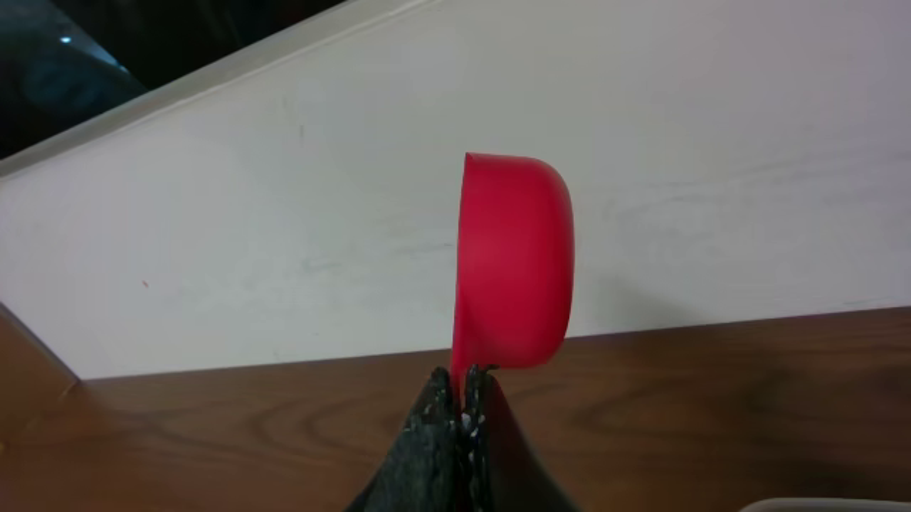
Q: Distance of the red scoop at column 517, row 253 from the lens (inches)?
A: Depth: 3.7 inches.
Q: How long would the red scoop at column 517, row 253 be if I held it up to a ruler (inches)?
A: I'd say 1.9 inches.
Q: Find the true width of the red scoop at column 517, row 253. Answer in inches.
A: 1.0 inches
